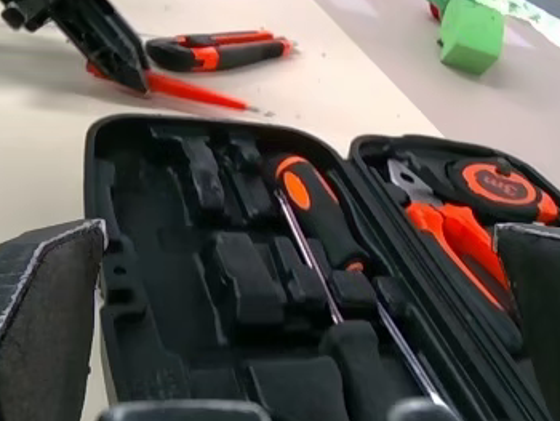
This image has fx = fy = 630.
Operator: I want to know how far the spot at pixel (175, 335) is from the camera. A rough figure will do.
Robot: The depth is 23 cm.
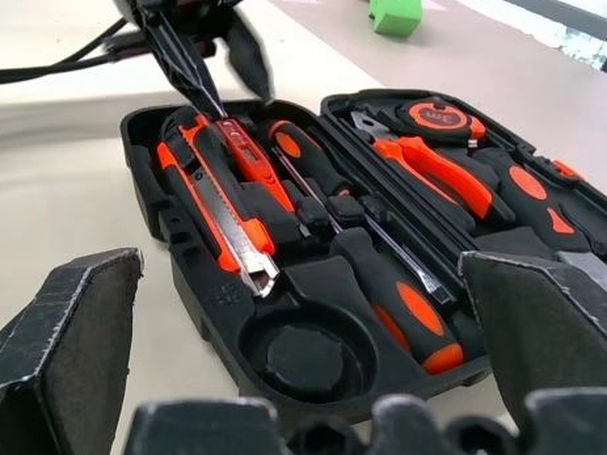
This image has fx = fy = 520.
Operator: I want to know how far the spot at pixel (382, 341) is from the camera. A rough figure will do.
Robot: The depth is 22 cm.
